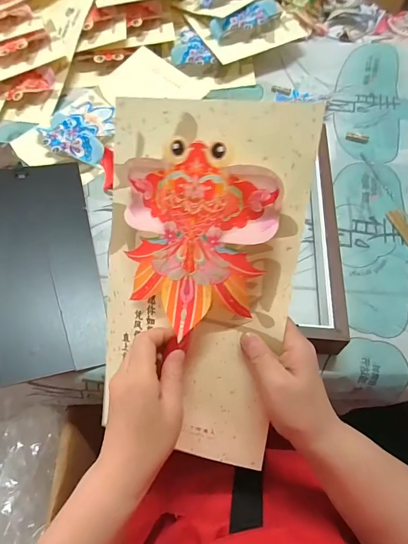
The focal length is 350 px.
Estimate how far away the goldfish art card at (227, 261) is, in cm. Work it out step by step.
Opposite edges: (245, 102), (182, 452)
True size ≈ 31.6 cm
Apparent size = √((245 - 182)² + (452 - 102)²) = 356 px
Depth = focal length · true size / apparent size = 350 · 31.6 / 356 = 31.1 cm
